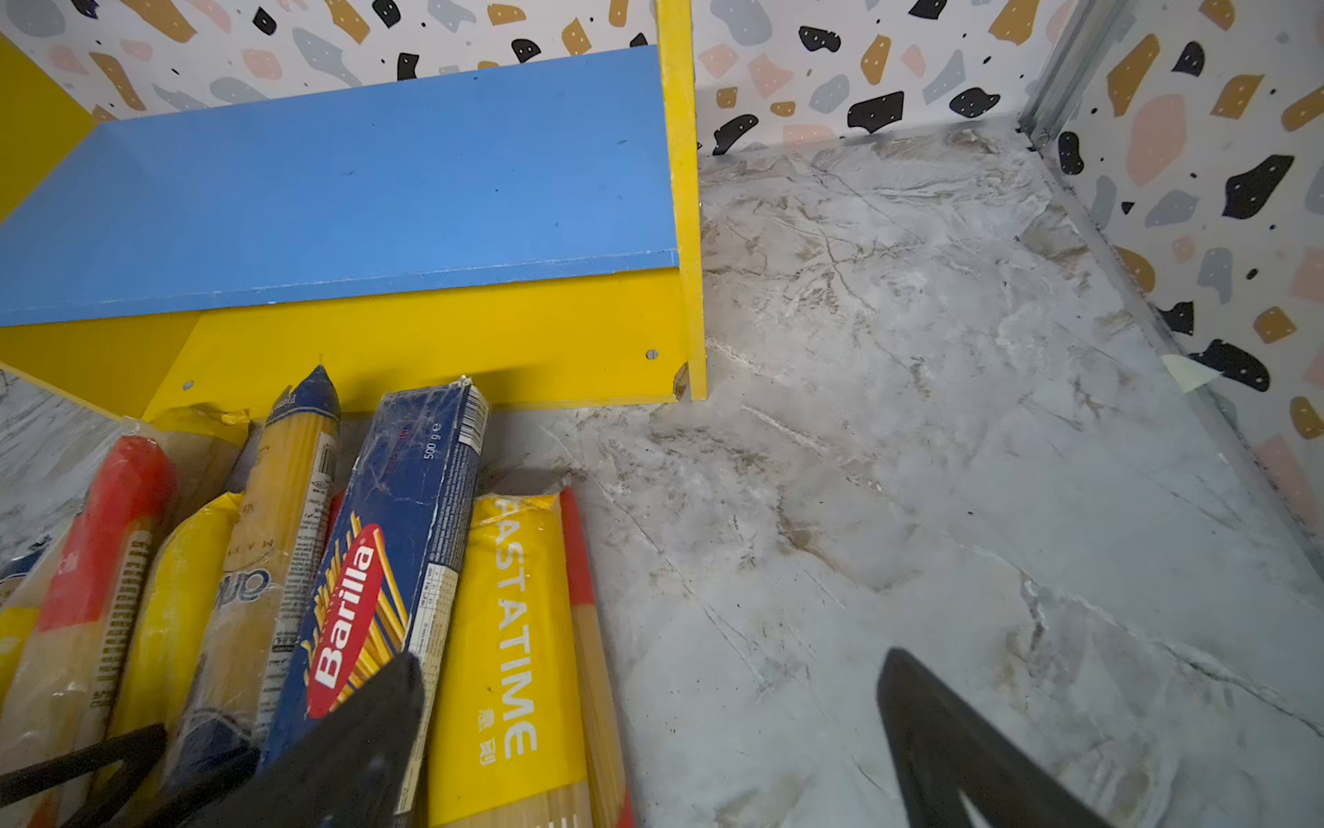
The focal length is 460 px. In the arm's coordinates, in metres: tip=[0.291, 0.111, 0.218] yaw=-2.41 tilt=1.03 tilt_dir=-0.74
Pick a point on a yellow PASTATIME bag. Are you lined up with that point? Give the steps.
Yellow PASTATIME bag: at (507, 769)
Going straight down, the gripper lands at: (702, 700)
Error right in the image ~ -0.086 m
Error up in the image ~ -0.027 m
Image right, in the arm's axes = (cos(yaw), sin(yaw)) = (cos(-2.41), sin(-2.41)) = (-0.744, -0.668)
Image up, in the arm's axes = (-sin(yaw), cos(yaw)) = (0.668, -0.744)
Move = error right * image right + error up * image up = -0.086 * (-0.744, -0.668) + (-0.027) * (0.668, -0.744) = (0.046, 0.078) m
Target = tip + move = (0.291, 0.111) + (0.046, 0.078) = (0.337, 0.189) m
Distance to move = sqrt(0.046**2 + 0.078**2) = 0.091 m
Lined up (within 0.02 m)? 0.091 >= 0.02, so no
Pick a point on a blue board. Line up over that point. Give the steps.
Blue board: at (489, 176)
Going straight down, the gripper lands at: (702, 700)
Error right in the image ~ -0.104 m
Error up in the image ~ 0.253 m
Image right, in the arm's axes = (cos(yaw), sin(yaw)) = (cos(-2.41), sin(-2.41)) = (-0.744, -0.668)
Image up, in the arm's axes = (-sin(yaw), cos(yaw)) = (0.668, -0.744)
Move = error right * image right + error up * image up = -0.104 * (-0.744, -0.668) + 0.253 * (0.668, -0.744) = (0.246, -0.119) m
Target = tip + move = (0.291, 0.111) + (0.246, -0.119) = (0.537, -0.008) m
Distance to move = sqrt(0.246**2 + (-0.119)**2) = 0.273 m
Lined up before moving (within 0.02 m)? 0.273 >= 0.02, so no
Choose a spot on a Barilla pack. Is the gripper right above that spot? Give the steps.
Barilla pack: at (388, 576)
Going straight down, the gripper lands at: (702, 700)
Error right in the image ~ -0.152 m
Error up in the image ~ 0.051 m
Image right, in the arm's axes = (cos(yaw), sin(yaw)) = (cos(-2.41), sin(-2.41)) = (-0.744, -0.668)
Image up, in the arm's axes = (-sin(yaw), cos(yaw)) = (0.668, -0.744)
Move = error right * image right + error up * image up = -0.152 * (-0.744, -0.668) + 0.051 * (0.668, -0.744) = (0.147, 0.064) m
Target = tip + move = (0.291, 0.111) + (0.147, 0.064) = (0.438, 0.175) m
Distance to move = sqrt(0.147**2 + 0.064**2) = 0.160 m
Lined up (within 0.02 m)? 0.160 >= 0.02, so no
